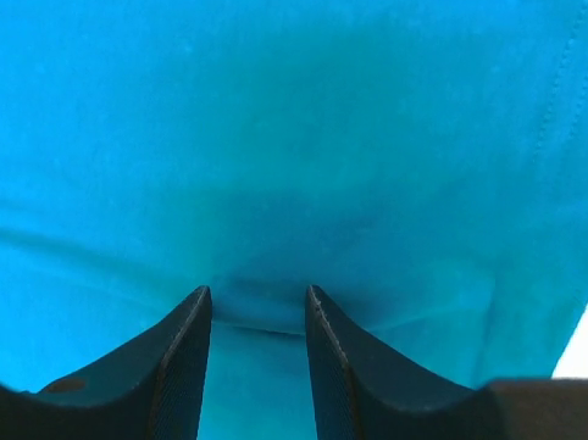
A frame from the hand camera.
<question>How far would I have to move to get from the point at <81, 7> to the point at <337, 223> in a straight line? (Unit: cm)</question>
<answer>9.9 cm.</answer>
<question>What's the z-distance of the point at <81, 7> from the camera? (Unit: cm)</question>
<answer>13.8 cm.</answer>
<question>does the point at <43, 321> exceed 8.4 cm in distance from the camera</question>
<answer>Yes.</answer>
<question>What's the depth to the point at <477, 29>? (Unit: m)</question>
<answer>0.129 m.</answer>
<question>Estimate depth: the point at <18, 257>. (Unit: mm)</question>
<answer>163 mm.</answer>
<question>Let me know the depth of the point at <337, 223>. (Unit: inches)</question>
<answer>5.8 in.</answer>
